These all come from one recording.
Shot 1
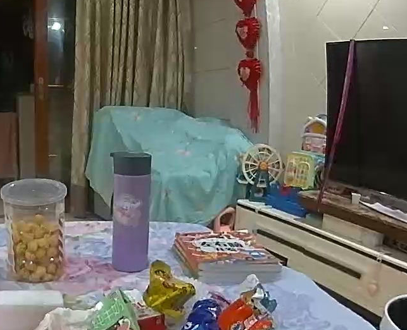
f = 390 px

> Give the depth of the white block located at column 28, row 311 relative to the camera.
37 cm
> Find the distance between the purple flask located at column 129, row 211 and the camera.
61 cm
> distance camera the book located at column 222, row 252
68 cm
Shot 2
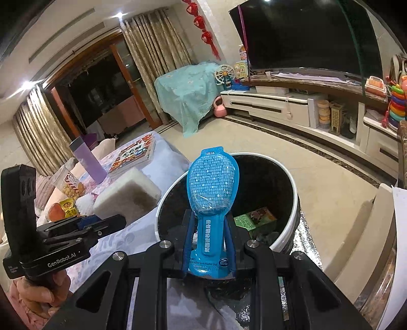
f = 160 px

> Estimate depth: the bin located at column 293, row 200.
15 cm
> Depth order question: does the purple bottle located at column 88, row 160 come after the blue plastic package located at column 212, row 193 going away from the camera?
yes
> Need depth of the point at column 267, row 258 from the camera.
6 cm
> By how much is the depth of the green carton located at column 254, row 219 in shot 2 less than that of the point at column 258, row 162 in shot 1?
199 cm
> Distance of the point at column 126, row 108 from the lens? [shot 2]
319 cm
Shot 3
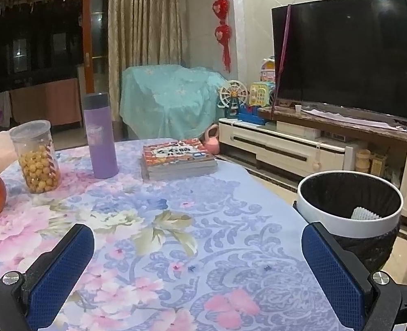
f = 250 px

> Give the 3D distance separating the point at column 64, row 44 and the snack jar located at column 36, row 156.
341 cm
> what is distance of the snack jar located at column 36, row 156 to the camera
46 cm
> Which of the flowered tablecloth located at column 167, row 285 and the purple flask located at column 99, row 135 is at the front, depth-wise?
the flowered tablecloth
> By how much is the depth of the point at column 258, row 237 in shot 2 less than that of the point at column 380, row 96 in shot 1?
141 cm
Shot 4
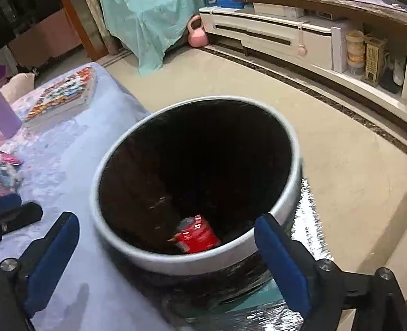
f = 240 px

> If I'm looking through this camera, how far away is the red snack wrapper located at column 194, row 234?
30 cm
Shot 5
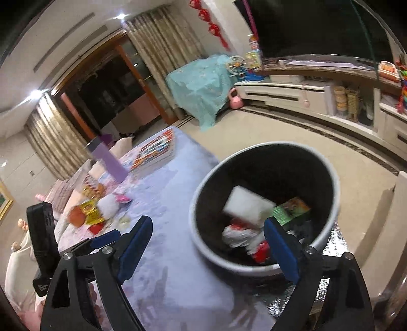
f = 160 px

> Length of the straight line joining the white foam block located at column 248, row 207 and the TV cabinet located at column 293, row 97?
114 cm
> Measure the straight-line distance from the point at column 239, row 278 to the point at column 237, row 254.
9 cm
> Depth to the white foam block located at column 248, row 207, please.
25 cm
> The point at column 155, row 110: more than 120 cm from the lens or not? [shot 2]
yes
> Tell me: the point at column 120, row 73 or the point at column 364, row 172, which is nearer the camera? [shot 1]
the point at column 364, row 172
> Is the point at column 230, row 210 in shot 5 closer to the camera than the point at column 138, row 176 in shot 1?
yes
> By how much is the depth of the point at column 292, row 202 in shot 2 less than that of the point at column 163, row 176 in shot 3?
38 cm
